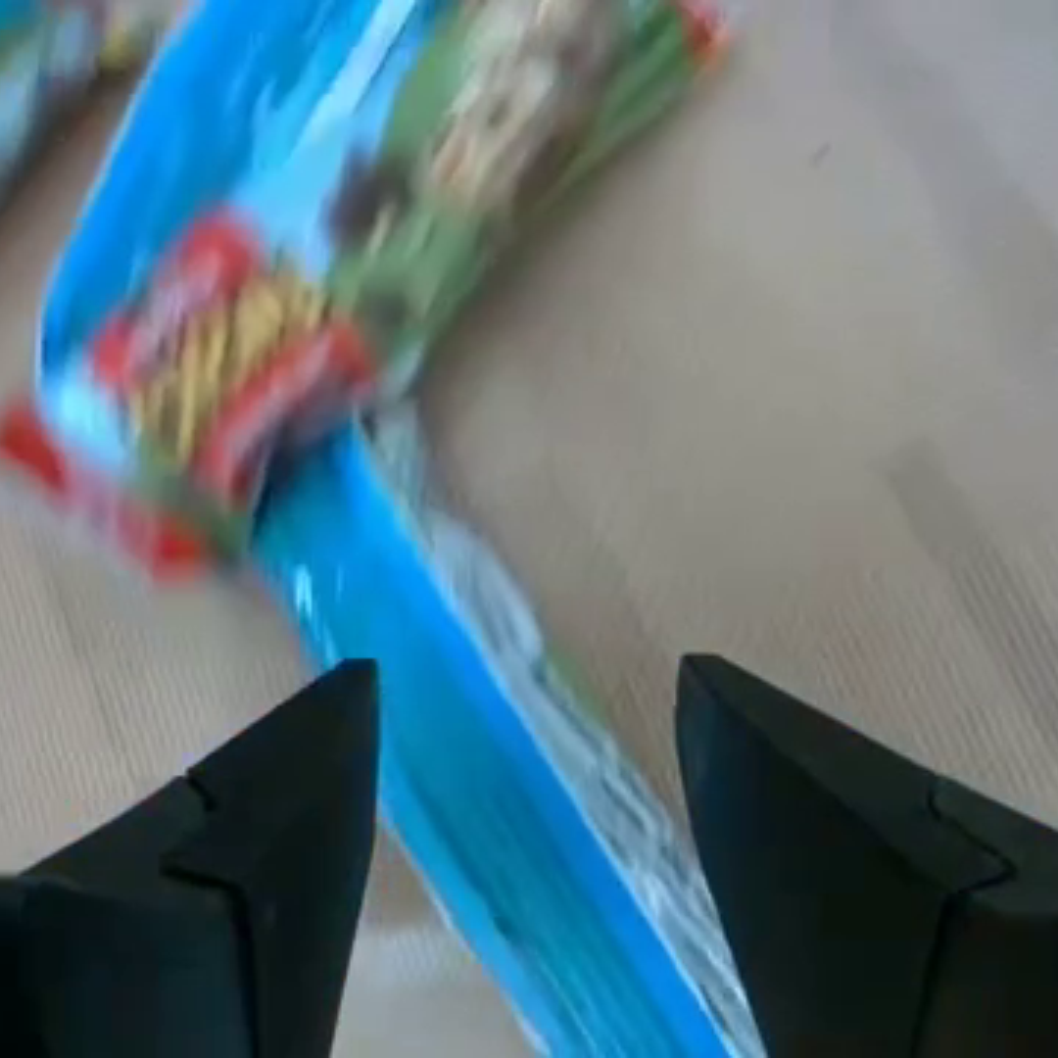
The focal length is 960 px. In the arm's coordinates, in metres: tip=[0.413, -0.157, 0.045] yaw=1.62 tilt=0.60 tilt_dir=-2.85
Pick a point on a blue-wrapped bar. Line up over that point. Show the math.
Blue-wrapped bar: pixel (486, 768)
Spot straight below the gripper: (555, 718)
Offset right in the image ≈ -0.010 m
Offset up in the image ≈ -0.007 m
Image right, in the arm's axes = (cos(yaw), sin(yaw)) = (cos(1.62), sin(1.62)) = (-0.049, 0.999)
Image up, in the arm's axes = (-sin(yaw), cos(yaw)) = (-0.999, -0.049)
Move = offset right · image right + offset up · image up = -0.010 · (-0.049, 0.999) + (-0.007) · (-0.999, -0.049) = (0.007, -0.010) m
Target = tip + move = (0.413, -0.157) + (0.007, -0.010) = (0.420, -0.167) m
Length of the move = √(0.007² + (-0.010)²) = 0.012 m
Lined up before the move (within 0.02 m)? 0.012 < 0.02, so yes
